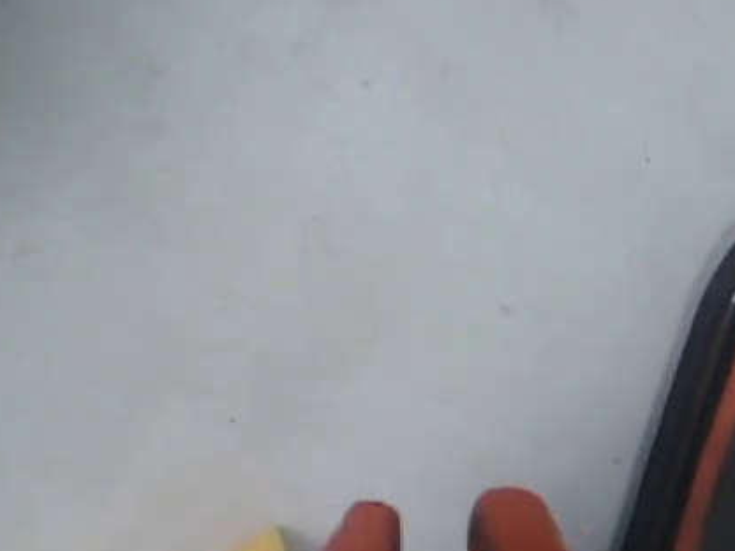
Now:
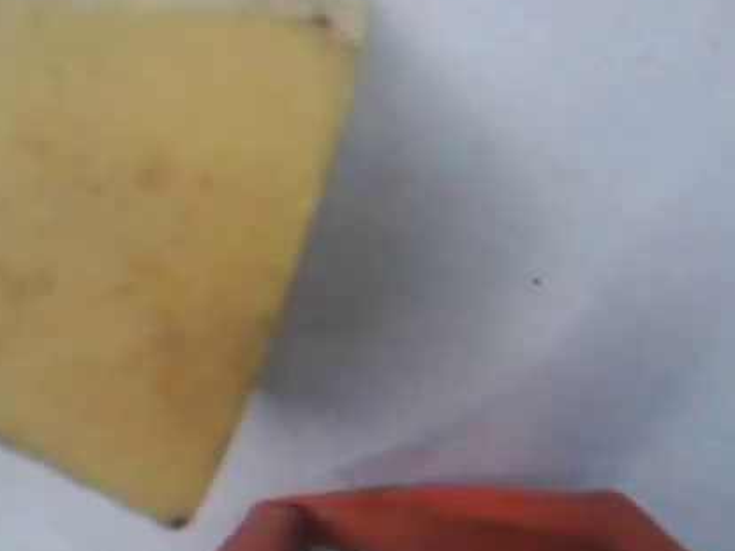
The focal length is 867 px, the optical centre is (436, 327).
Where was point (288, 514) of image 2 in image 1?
on the gripper
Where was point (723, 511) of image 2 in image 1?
[440, 549]
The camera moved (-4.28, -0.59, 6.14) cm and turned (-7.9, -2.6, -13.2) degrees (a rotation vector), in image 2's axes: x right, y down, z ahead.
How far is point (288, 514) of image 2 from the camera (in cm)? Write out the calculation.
In image 1: it moves with the camera, so can't triangulate
Depth by eye ≈ 11.1 cm
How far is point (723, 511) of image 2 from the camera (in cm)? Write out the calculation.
In image 1: (440, 549)
Lens distortion: small
Without the rotation = (440, 549) rotated by (7.9, 2.6, 13.2) degrees = (442, 426)
Shift in x = 442 − 723 = -281 px
Pixels from centre = 442 − 436 = 6 px
Depth = (focal length × move right − pixels from centre × move ahead) / shift = (867 × (-4.28) − 6 × 6.14) / (-281) = (-3710.76 − 36.84) / (-281) = -3747.6 / (-281) = 13.3 cm
